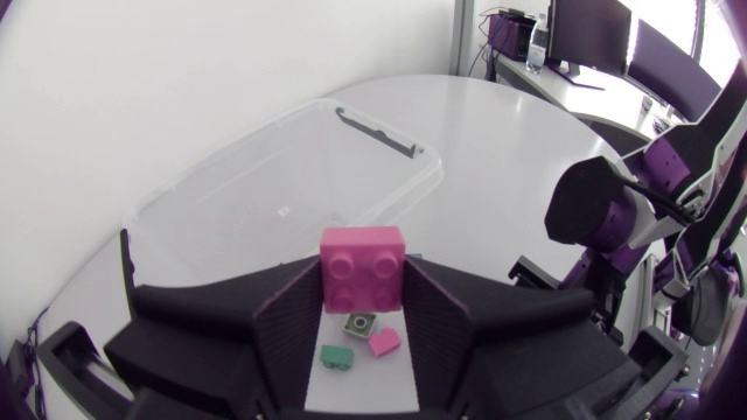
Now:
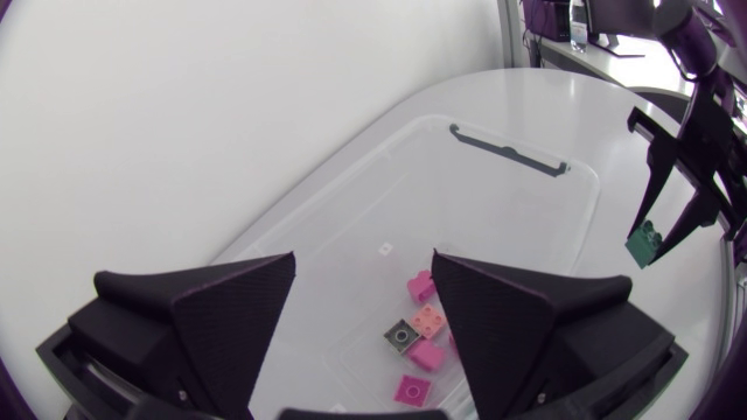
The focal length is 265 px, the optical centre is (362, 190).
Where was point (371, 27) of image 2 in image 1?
[323, 18]
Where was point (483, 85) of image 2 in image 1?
[420, 86]
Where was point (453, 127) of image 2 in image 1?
[338, 110]
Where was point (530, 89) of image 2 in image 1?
[464, 96]
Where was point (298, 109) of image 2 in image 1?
[239, 83]
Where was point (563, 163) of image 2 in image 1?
[414, 145]
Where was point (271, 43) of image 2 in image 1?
[227, 22]
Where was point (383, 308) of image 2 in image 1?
[271, 259]
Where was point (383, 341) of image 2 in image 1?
hidden
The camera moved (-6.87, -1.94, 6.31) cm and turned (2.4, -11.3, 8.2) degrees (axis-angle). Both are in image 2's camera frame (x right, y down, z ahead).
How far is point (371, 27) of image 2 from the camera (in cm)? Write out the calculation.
In image 1: (323, 18)
Lens distortion: too large to triangulate
Depth ≈ 56.1 cm
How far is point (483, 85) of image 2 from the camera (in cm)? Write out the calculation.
In image 1: (420, 86)
Lens distortion: too large to triangulate
Depth ≈ 65.2 cm
